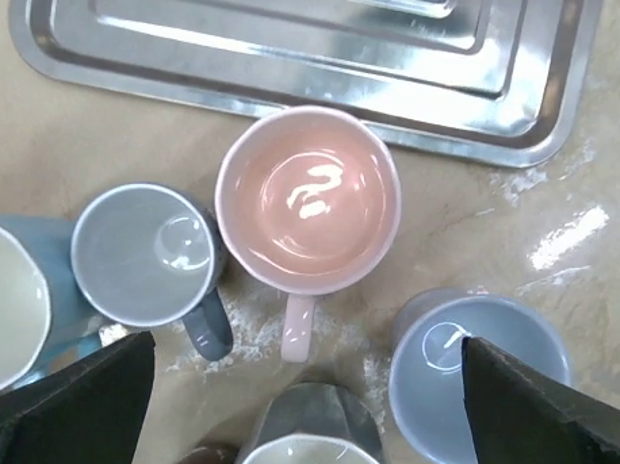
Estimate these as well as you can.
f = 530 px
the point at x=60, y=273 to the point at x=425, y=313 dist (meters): 0.168
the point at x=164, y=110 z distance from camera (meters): 0.338
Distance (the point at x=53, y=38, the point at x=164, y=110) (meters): 0.080
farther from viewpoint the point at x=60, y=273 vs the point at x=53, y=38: point at x=53, y=38
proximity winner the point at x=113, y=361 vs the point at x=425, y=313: point at x=113, y=361
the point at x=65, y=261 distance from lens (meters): 0.254
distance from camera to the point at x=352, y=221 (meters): 0.331
